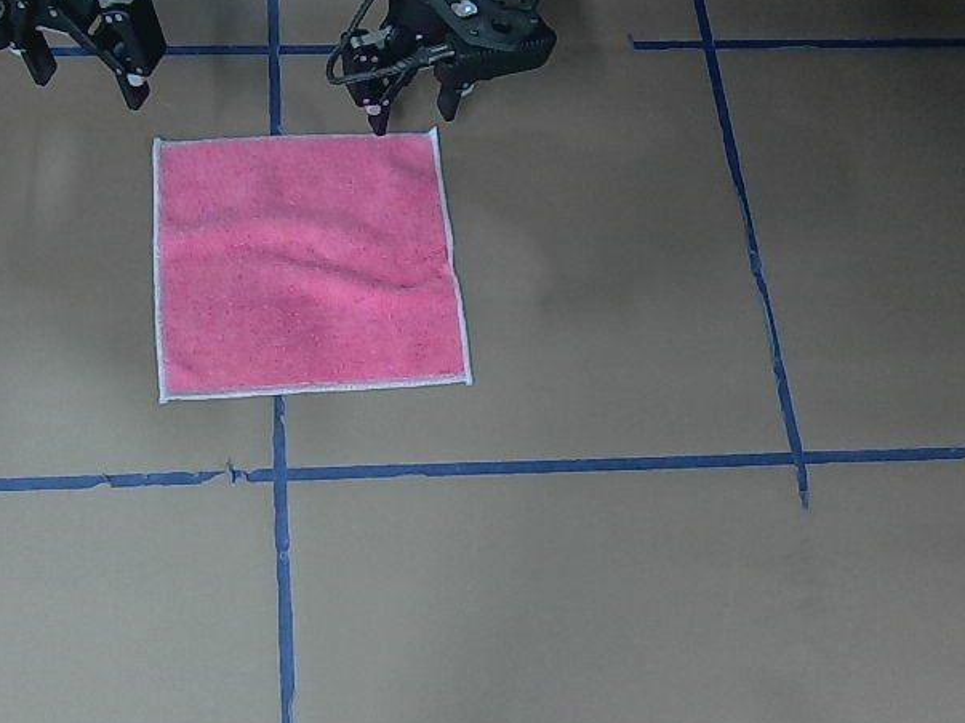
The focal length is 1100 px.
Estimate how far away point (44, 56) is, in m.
0.81
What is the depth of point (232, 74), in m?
0.98
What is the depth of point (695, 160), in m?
0.97
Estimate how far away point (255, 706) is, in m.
0.77
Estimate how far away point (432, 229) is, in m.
0.92
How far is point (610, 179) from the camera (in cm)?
96.4
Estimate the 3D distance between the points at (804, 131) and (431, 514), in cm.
49.1
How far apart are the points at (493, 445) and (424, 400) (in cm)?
6.3
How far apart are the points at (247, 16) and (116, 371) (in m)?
0.37
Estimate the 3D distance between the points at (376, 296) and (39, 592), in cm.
34.0
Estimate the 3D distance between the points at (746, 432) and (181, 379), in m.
0.44
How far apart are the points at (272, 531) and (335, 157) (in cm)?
33.1
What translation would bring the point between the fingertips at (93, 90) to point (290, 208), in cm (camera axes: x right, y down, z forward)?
13.8, 7.4, 10.9
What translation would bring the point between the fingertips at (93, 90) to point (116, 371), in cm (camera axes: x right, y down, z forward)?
0.5, 20.8, 5.1
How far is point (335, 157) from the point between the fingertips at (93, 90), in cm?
22.5
